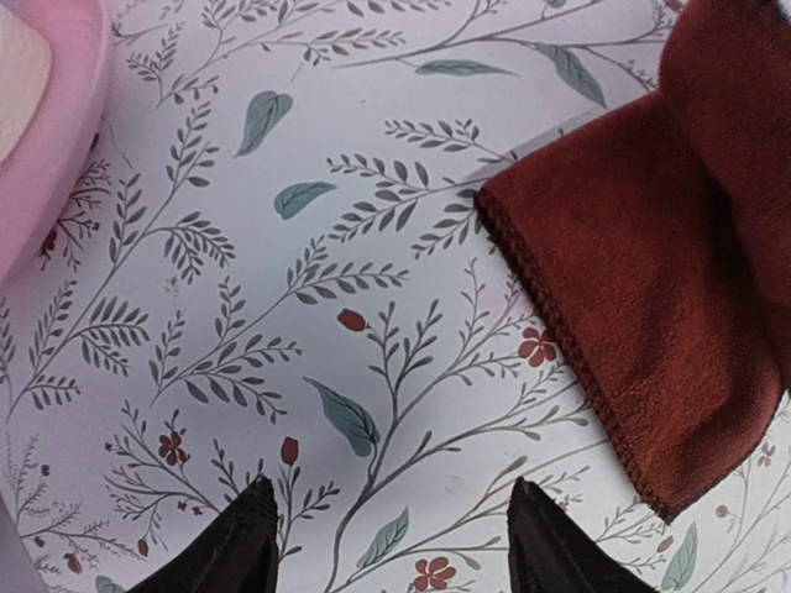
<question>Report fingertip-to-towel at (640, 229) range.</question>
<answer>121 mm</answer>
